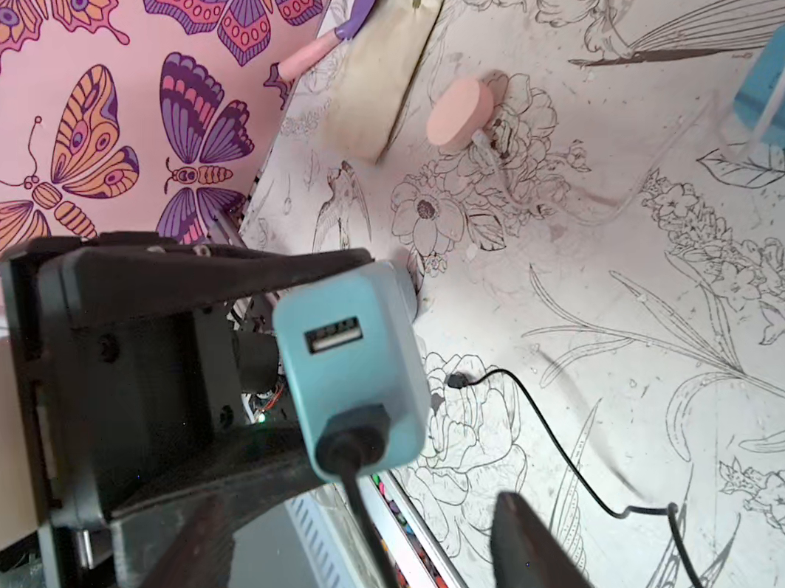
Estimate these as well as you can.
Sideways, where's the pink charger near (x=462, y=110) compared to the fingertips?
Answer: Right: 3.1 inches.
How far does the TCP still need to travel forward to reach the level of the blue charger block near (x=344, y=334)?
Answer: 0.9 inches.
How far should the end effector advance along its axis to be level with the pink charger near (x=462, y=110)?
Answer: 13.4 inches.
Where do I need to move, side to side and up and down, to be pointing at the blue charger block near (x=344, y=334)?
Answer: Left: 0.2 inches / up: 1.0 inches.
